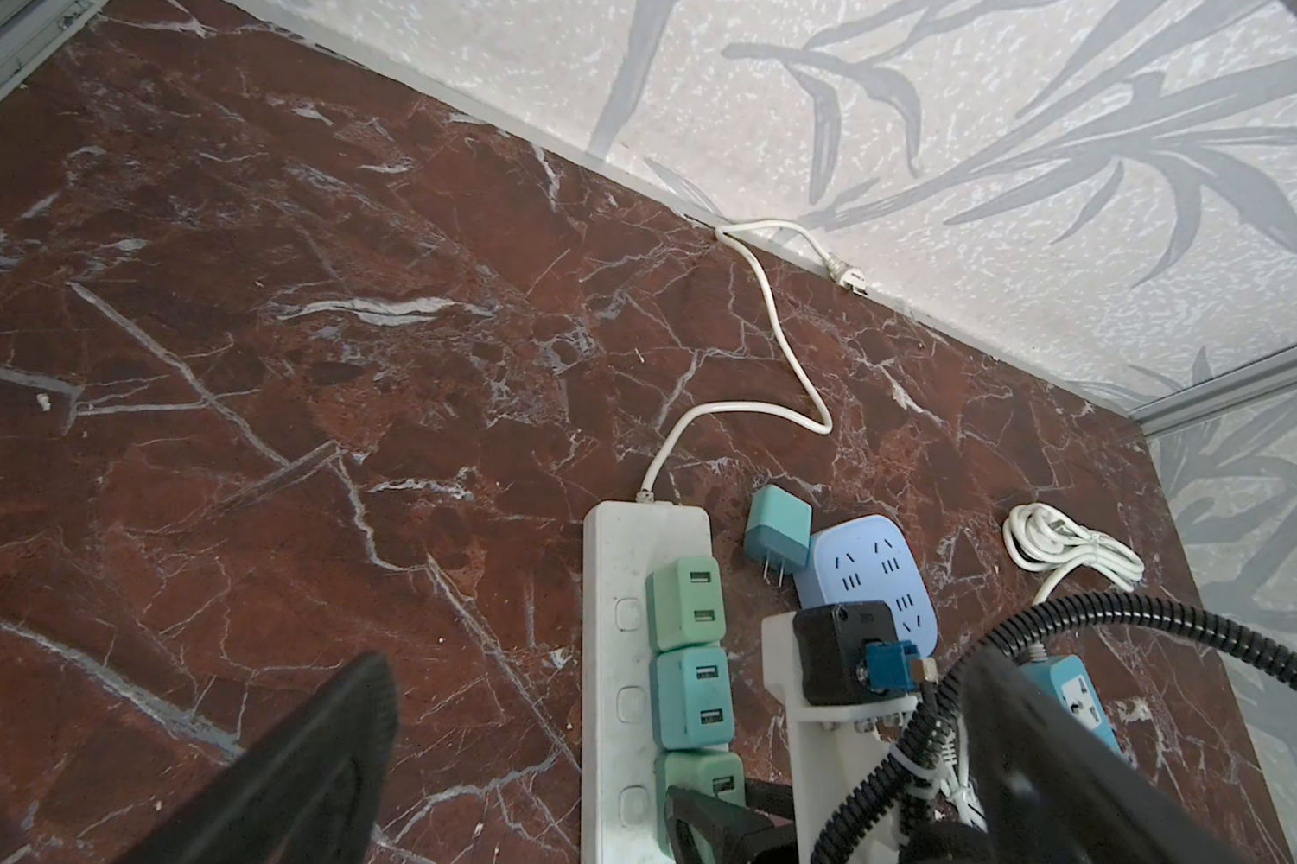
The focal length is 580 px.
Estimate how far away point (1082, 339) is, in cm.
71.0
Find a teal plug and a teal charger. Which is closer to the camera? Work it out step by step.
Teal plug: pixel (782, 517), depth ≈ 41.7 cm
Teal charger: pixel (690, 671), depth ≈ 28.7 cm
Compare the depths: 28.7 < 41.7
Closer to the camera: teal charger
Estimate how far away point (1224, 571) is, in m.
0.698
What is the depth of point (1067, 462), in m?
0.660
